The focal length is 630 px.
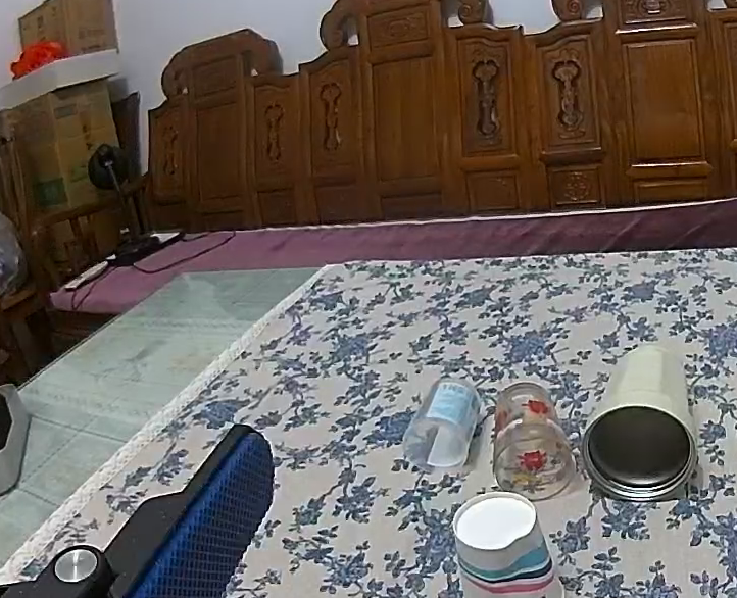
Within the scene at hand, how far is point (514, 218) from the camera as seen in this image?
1538mm

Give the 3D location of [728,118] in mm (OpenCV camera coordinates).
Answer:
(863, -443, 1307)

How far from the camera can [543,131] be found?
1.54m

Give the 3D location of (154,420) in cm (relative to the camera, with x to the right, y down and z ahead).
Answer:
(-27.5, 15.2, 75.4)

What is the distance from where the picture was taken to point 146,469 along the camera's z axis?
657mm

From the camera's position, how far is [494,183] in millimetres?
1629

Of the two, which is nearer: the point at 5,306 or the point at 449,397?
the point at 449,397

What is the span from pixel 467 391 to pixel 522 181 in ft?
3.71

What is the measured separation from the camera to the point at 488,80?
158.7cm

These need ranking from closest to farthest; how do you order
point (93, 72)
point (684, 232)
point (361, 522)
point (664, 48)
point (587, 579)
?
point (587, 579) → point (361, 522) → point (684, 232) → point (664, 48) → point (93, 72)

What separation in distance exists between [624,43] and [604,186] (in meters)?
0.38

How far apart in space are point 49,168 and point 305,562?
1967 millimetres

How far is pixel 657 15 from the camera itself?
1.33m

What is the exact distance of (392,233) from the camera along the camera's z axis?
1.65 meters

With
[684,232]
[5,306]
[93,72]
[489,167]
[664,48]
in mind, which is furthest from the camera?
[93,72]

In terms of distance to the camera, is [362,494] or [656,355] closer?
[656,355]

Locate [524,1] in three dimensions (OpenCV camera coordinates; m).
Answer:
(0.387, -0.797, 1.513)

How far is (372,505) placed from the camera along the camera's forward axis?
534 millimetres

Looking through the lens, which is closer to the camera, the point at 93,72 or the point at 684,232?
the point at 684,232

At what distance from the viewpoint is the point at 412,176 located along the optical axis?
1745mm

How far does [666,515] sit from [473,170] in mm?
1333

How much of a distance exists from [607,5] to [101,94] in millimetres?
1772

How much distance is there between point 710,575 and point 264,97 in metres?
1.88
